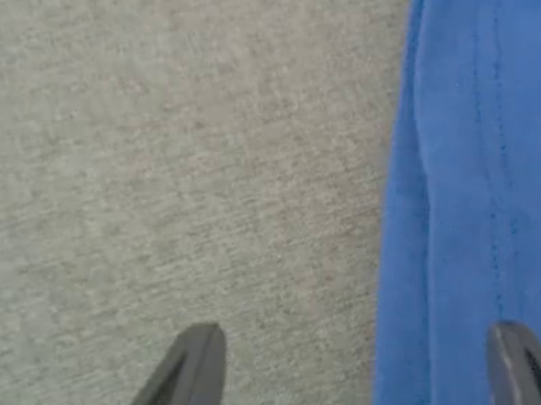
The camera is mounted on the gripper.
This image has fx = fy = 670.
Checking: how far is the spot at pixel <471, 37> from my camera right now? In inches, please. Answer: 6.3 inches
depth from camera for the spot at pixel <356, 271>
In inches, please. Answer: 5.9 inches
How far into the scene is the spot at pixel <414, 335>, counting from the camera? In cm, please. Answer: 13.3 centimeters
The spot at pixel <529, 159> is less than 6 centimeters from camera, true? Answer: no
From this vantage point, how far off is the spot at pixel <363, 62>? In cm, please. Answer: 16.8 centimeters
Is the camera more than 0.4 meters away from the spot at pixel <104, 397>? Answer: no
